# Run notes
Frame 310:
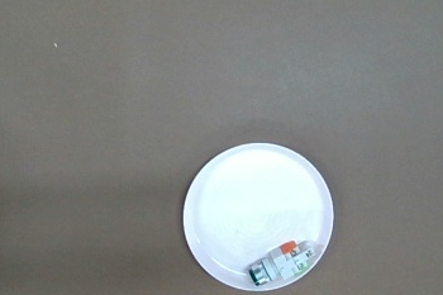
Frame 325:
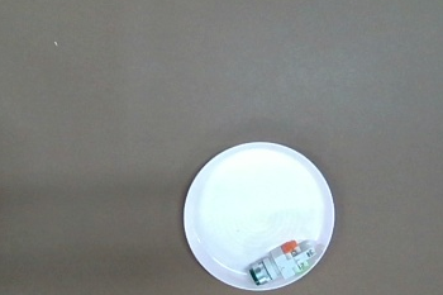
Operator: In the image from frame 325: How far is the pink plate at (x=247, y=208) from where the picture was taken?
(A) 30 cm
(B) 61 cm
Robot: B
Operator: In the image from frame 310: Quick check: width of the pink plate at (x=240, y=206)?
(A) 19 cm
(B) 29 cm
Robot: A
